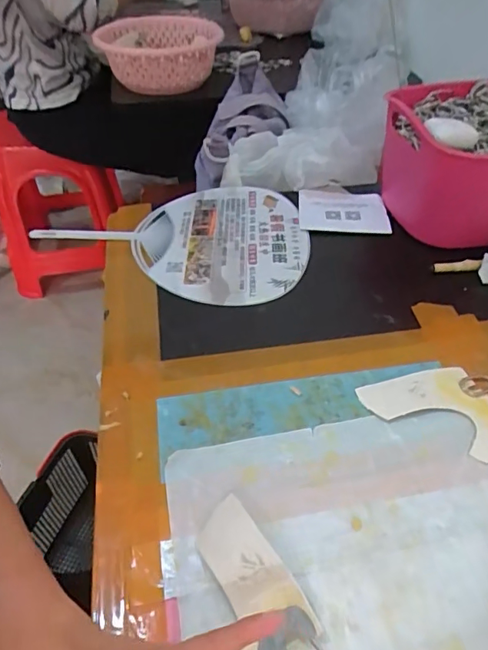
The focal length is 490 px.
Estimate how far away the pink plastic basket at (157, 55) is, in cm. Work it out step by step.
Edge pixels: (91, 38), (223, 38)
Real size: about 24.6 cm
Size in pixels = 223 - 91 = 132 px
Distance = focal length * real size / size in pixels = 490 * 24.6 / 132 = 91.3 cm
